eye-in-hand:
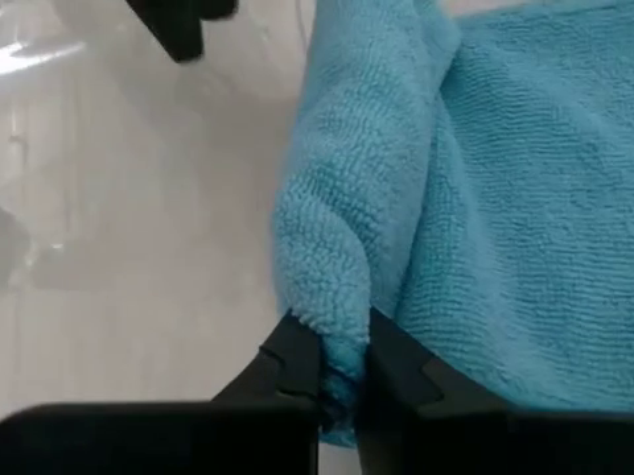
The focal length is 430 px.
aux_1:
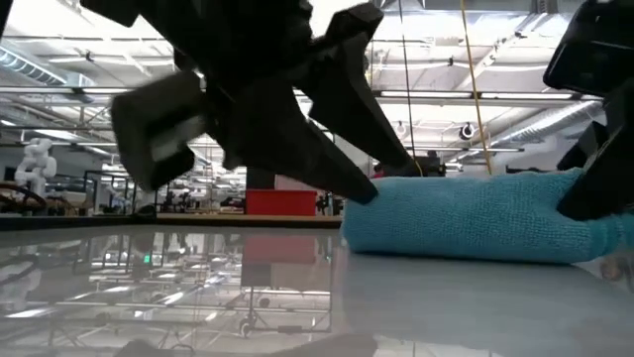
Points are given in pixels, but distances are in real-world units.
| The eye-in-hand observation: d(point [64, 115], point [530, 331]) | 24.6 centimeters |
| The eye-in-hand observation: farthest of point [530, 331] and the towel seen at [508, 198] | the towel seen at [508, 198] |
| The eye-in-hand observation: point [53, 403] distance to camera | 15.8 centimeters |
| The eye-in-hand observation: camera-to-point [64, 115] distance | 22.9 centimeters |
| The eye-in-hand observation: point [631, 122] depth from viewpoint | 15.3 centimeters |
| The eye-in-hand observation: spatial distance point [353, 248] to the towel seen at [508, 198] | 7.6 centimeters |
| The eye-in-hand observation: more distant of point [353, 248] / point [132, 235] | point [132, 235] |
